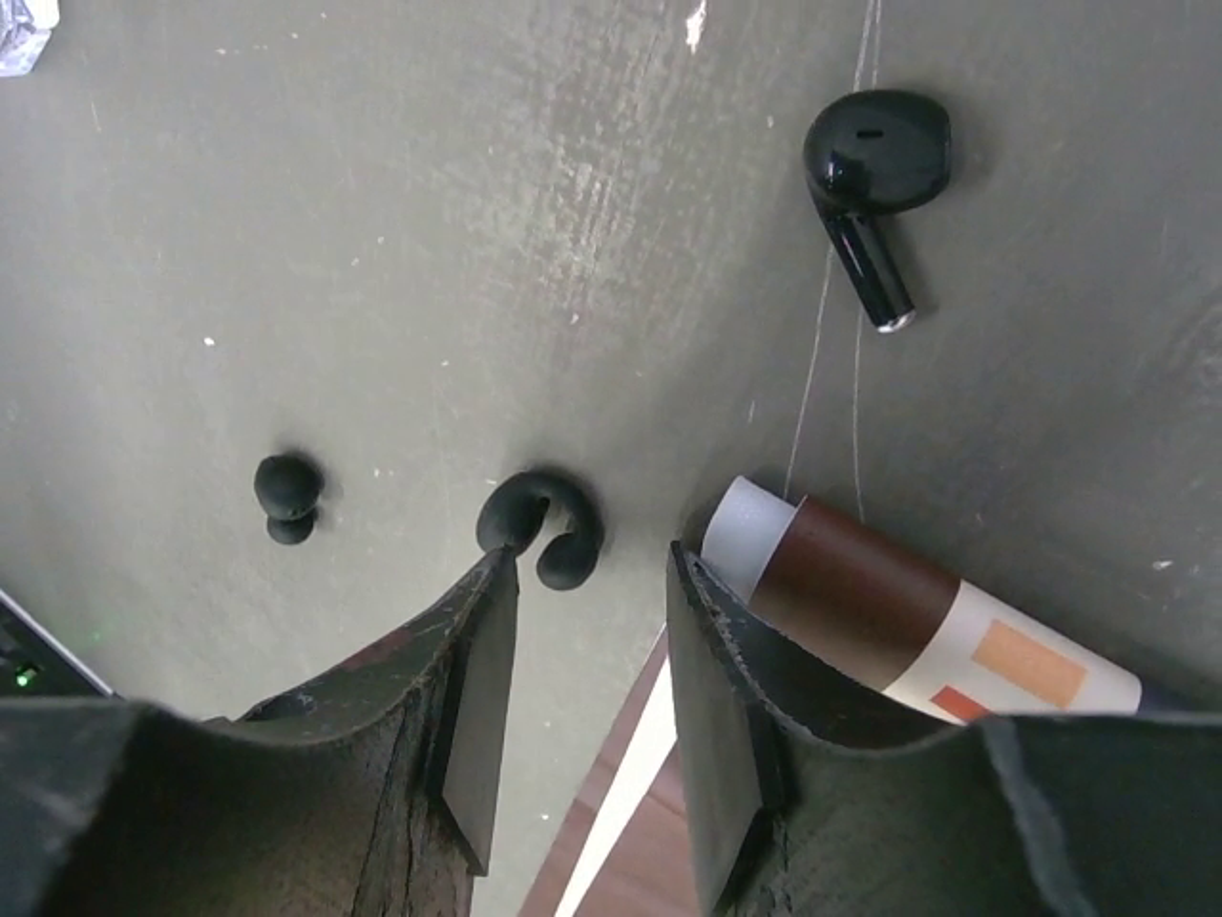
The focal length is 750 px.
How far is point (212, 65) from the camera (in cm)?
15.7
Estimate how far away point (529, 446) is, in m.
0.160
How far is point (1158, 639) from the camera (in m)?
0.111
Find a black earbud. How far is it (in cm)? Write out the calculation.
Location: (875, 153)
Opposite edges: (877, 90), (877, 327)
Span in the image = 327 − 90 = 237 px
Real span ≈ 3.1 cm
Distance from the camera = focal length × real span / span in the image = 750 × 3.1 / 237 = 9.8 cm
